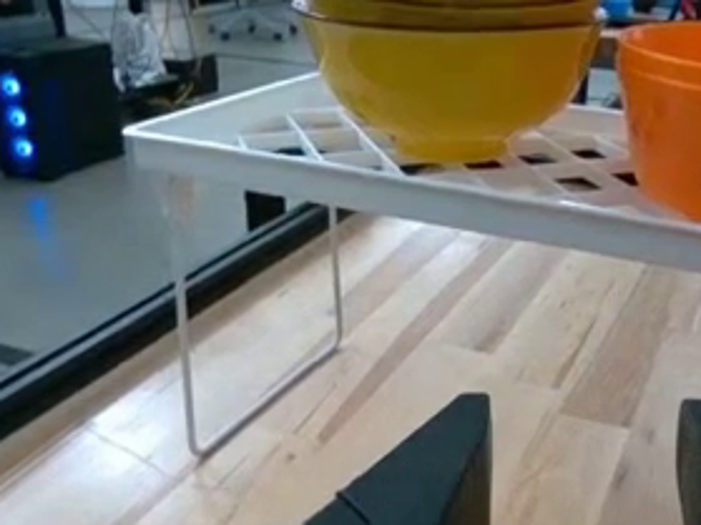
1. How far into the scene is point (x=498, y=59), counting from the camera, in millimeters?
279
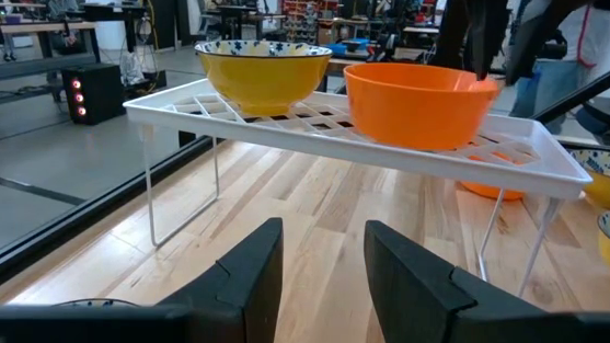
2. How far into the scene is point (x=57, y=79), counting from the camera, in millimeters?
3549
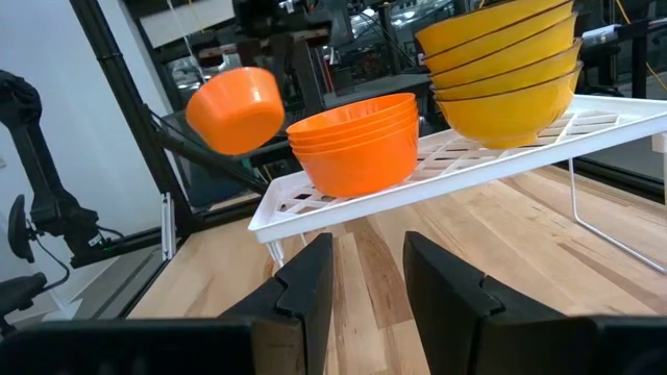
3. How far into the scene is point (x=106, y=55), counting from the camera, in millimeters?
627
